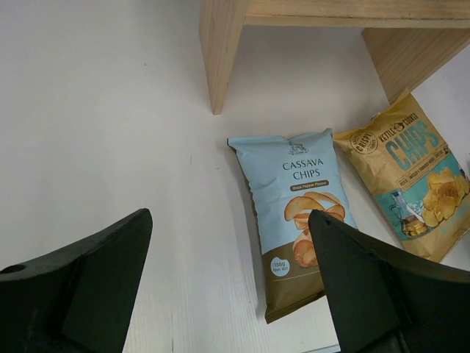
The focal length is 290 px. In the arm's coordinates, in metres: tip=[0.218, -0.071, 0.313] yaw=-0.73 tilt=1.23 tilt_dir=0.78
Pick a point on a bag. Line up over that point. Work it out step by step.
Bag: at (292, 174)
Spot straight below the gripper: (197, 262)
Gap right in the picture ≈ 0.126 m
Gap up in the picture ≈ 0.119 m
Picture right, in the arm's axes = (cos(yaw), sin(yaw)) = (cos(-0.73), sin(-0.73)) = (0.745, -0.667)
Picture up, in the arm's axes = (-sin(yaw), cos(yaw)) = (0.667, 0.745)
Move = gap right × picture right + gap up × picture up = 0.126 × (0.745, -0.667) + 0.119 × (0.667, 0.745) = (0.173, 0.005) m
New position = tip + move = (0.218, -0.071) + (0.173, 0.005) = (0.391, -0.066) m
Distance to move = √(0.173² + 0.005²) = 0.173 m
Lined up already (within 0.02 m)? 0.173 ≥ 0.02, so no
